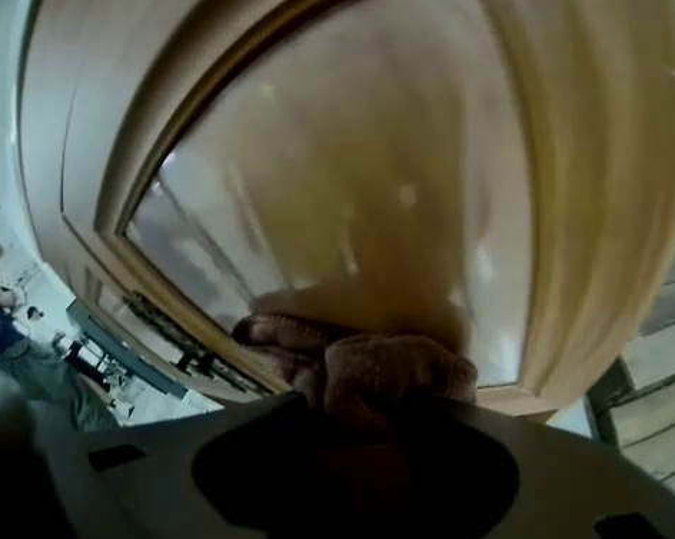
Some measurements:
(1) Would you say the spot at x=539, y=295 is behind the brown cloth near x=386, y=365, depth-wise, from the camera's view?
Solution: nope
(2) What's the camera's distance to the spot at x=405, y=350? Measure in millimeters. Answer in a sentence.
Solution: The distance between the lens and the spot at x=405, y=350 is 84 mm.
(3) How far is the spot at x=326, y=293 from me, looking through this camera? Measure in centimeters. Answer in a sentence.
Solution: The distance from the camera to the spot at x=326, y=293 is 8.4 cm.
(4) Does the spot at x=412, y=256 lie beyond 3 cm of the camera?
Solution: yep
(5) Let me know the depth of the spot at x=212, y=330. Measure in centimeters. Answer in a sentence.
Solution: From the viewpoint of this photo, the spot at x=212, y=330 is 13.1 cm away.
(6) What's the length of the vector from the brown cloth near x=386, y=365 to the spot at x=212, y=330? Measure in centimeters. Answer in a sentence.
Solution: In the real scene, the brown cloth near x=386, y=365 and the spot at x=212, y=330 are separated by 11.5 cm, point to point.
